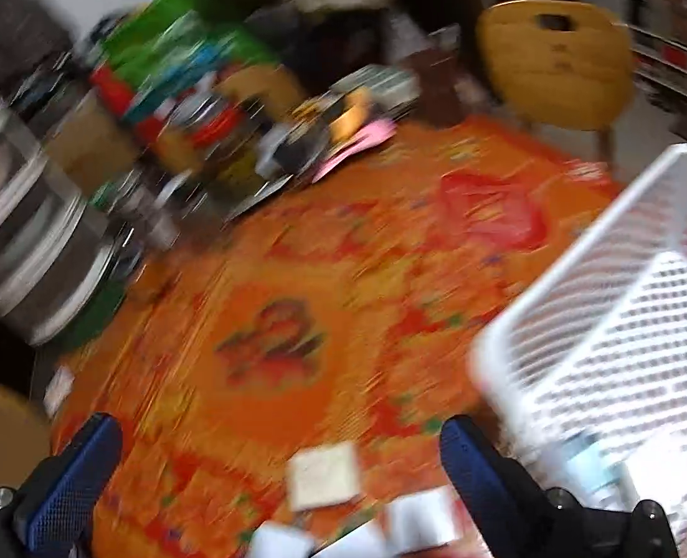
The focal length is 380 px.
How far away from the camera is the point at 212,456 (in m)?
0.33

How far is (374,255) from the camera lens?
441 millimetres

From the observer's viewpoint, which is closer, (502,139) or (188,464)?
(188,464)

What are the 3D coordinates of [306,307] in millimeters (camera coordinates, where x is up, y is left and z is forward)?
(-31, 41, 422)

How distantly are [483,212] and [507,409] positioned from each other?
1.015 feet

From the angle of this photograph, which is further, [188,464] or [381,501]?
[188,464]

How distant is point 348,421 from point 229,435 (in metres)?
0.12

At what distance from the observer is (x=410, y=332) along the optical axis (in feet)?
1.18

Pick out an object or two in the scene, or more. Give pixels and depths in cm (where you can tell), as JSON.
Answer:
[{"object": "orange tablecloth", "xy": [293, 299], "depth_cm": 43.7}, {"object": "flat white card", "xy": [324, 477], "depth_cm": 26.3}, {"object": "basket", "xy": [666, 312]}]

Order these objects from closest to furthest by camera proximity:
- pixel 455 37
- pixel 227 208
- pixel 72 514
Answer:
pixel 72 514
pixel 227 208
pixel 455 37

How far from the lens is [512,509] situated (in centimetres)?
7.0

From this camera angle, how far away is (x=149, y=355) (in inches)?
17.96

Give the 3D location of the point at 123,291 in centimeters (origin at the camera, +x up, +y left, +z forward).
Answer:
(-1.7, 36.3, 56.1)

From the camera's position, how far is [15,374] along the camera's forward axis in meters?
0.82

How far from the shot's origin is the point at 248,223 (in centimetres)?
56.9

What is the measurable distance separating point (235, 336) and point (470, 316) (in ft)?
0.85

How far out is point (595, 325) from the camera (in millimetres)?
272

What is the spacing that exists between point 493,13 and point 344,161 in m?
0.65
